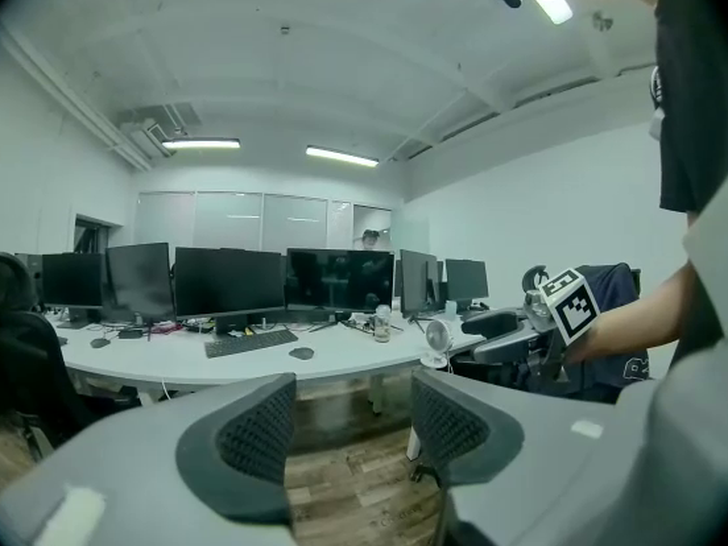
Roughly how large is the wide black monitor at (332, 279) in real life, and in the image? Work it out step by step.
Real size: about 61.2 cm
Edge pixels: (286, 278), (392, 282)
Size in the image = sqrt((392 - 286)^2 + (282 - 278)^2) = 106 px
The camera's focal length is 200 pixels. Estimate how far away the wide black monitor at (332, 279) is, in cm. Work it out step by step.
Distance from the camera = focal length * real size / size in the image = 200 * 61.2 / 106 = 115.5 cm
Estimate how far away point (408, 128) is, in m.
2.998
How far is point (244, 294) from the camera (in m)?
0.922
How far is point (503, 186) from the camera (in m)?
2.290
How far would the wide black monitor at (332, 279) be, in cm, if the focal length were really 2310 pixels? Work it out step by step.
Distance from the camera = focal length * real size / size in the image = 2310 * 61.2 / 106 = 1333.7 cm
